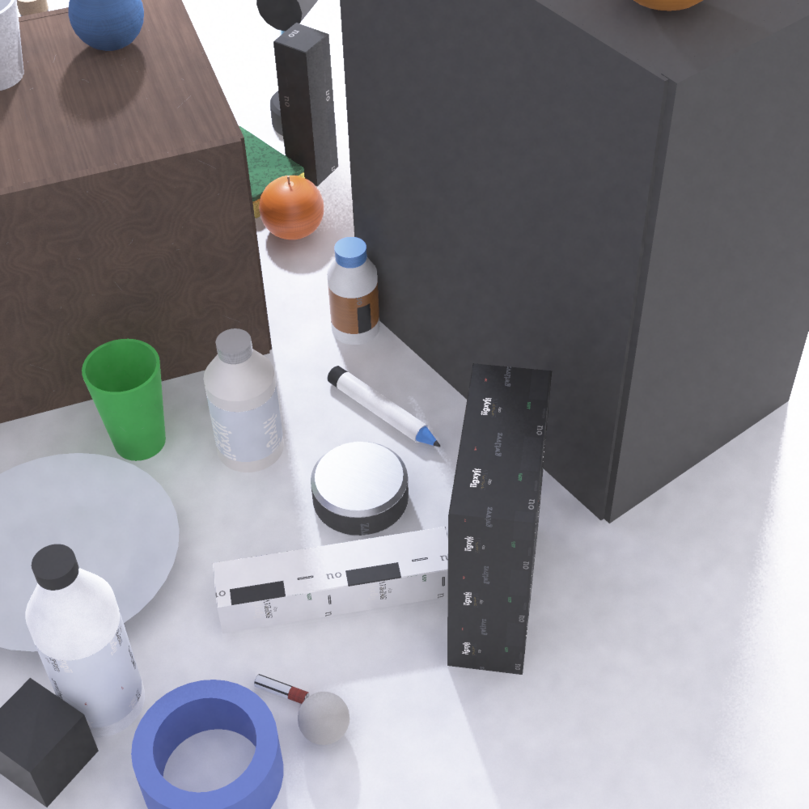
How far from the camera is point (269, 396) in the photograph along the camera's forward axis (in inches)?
45.77

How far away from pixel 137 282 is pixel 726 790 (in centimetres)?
65.3

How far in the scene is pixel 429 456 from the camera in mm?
1223

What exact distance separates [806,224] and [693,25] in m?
0.250

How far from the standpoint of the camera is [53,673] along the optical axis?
0.978m

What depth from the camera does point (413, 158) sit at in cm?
113.4

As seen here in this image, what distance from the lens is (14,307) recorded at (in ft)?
3.839

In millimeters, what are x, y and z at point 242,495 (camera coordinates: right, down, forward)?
(-145, 81, 1197)

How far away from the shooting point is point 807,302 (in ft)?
3.787

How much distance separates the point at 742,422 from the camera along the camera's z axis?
122.1 cm

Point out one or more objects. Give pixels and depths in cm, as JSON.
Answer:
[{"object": "cup", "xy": [133, 408], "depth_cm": 116.4}, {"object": "bottle", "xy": [243, 404], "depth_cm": 114.8}]

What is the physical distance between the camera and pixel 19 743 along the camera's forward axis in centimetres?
97.5

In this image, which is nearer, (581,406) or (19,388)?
(581,406)

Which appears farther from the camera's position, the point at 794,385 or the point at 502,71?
the point at 794,385

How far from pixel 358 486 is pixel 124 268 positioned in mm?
283

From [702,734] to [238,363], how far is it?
48.0 centimetres

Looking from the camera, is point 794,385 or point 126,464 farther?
point 794,385

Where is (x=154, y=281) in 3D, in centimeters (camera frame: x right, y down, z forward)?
(-22.4, -11.1, 120.3)
